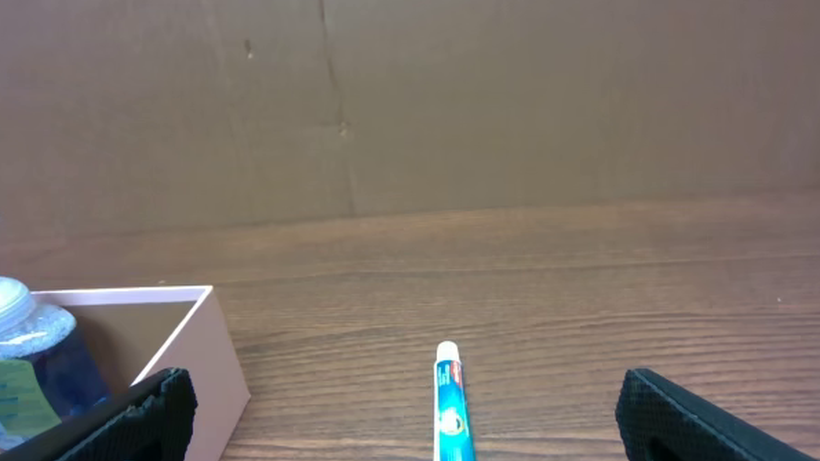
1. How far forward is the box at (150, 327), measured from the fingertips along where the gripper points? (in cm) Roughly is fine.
19 cm
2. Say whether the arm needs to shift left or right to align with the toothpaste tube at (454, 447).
right
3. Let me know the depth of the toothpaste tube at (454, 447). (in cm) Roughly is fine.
27 cm
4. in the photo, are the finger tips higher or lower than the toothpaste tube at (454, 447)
higher
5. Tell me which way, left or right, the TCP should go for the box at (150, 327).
left
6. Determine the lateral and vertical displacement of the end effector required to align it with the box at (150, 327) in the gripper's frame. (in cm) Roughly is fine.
18 cm to the left, then 13 cm down
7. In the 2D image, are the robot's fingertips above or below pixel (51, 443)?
above
